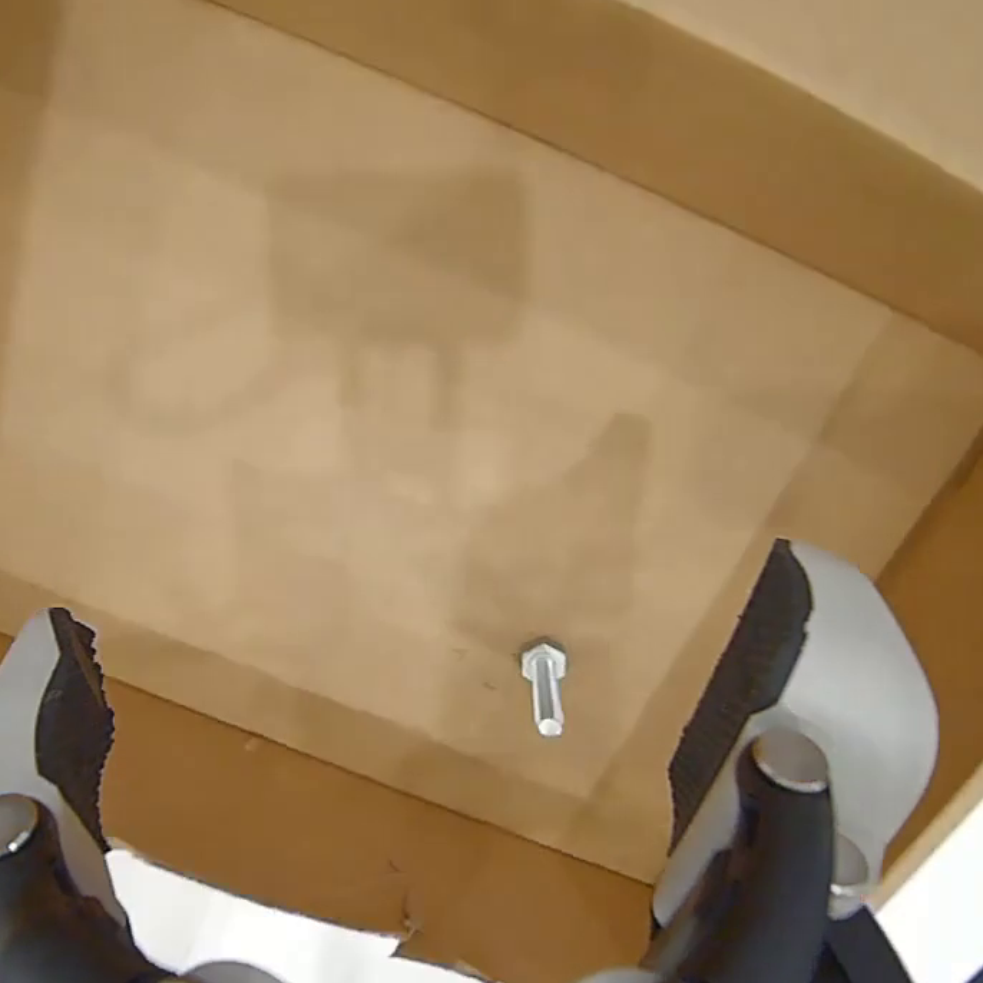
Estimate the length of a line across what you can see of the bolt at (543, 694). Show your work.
Physical span ≈ 2.9 cm
Edges: (543, 641), (543, 735)
Span in the image = 735 - 641 = 94 px
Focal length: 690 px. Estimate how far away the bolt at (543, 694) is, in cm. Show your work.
Depth = focal length * physical span / span in the image = 690 * 2.9 / 94 = 21.3 cm
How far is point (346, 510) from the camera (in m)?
0.209
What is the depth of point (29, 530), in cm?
22.4
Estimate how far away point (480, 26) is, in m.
0.125
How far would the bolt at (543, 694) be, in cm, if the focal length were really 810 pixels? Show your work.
Depth = focal length * physical span / span in the image = 810 * 2.9 / 94 = 25.0 cm
